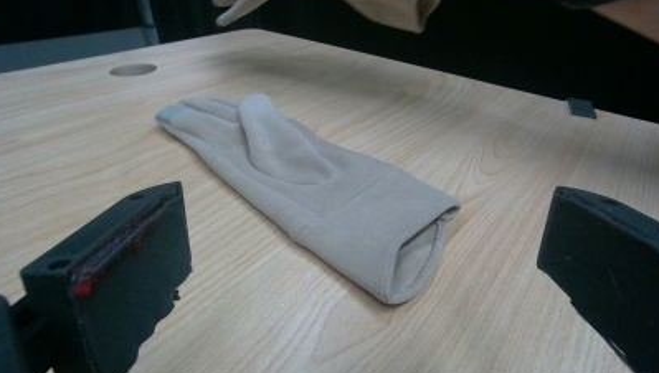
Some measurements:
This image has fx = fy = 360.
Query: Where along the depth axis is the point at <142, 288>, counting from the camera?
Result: The point at <142, 288> sits about 0.072 metres away.
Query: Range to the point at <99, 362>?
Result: It's about 0.061 metres away.
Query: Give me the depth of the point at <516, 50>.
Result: That's 0.415 metres.
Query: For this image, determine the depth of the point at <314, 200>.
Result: Estimated at 0.218 metres.
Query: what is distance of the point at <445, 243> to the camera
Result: Somewhere near 0.191 metres.
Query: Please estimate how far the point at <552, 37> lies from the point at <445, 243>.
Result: My estimate is 0.332 metres.
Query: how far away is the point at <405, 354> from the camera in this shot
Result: The point at <405, 354> sits about 0.138 metres away.
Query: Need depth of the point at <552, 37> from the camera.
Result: 0.388 metres from the camera.
